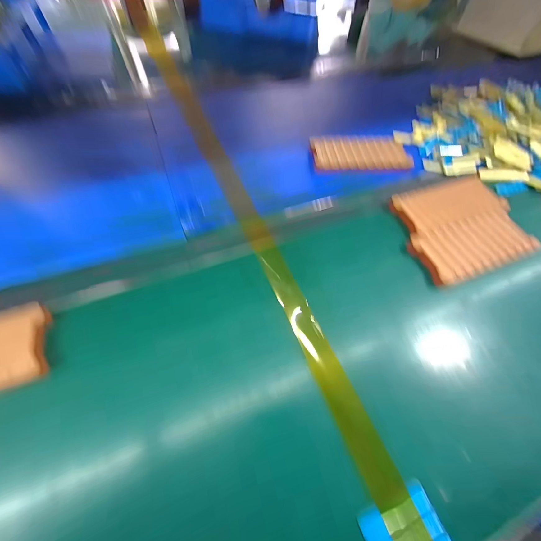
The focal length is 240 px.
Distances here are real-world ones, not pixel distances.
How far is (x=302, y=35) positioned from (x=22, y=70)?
0.738m

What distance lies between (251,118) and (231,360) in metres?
1.136

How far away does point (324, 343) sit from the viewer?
0.252 metres

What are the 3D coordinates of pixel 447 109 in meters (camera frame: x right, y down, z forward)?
(0.385, -0.349, 0.526)

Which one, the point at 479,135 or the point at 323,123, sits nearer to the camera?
the point at 479,135

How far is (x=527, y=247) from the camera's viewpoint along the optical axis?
34.3 cm

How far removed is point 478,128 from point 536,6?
64.6 centimetres

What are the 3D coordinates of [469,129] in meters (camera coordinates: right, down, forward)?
(0.391, -0.277, 0.477)

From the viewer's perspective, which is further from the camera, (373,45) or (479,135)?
(373,45)

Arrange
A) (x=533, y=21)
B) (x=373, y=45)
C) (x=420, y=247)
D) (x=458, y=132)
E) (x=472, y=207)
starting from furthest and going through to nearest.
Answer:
(x=373, y=45) > (x=533, y=21) > (x=458, y=132) > (x=472, y=207) > (x=420, y=247)

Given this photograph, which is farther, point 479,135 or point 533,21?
point 533,21

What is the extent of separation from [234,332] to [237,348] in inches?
1.57

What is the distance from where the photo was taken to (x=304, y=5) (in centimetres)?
69.1

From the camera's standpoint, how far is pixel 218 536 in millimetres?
422

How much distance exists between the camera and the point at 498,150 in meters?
0.442

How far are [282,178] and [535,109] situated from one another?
87.8 centimetres

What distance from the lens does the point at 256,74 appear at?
1.105m

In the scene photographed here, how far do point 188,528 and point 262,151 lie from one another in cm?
131.2

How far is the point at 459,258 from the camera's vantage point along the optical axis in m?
0.329

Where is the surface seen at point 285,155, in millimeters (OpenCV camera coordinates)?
(74, -553, 1162)

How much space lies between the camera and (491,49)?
820mm

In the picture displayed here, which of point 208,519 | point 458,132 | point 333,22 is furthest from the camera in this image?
point 333,22

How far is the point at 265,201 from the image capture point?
1290mm
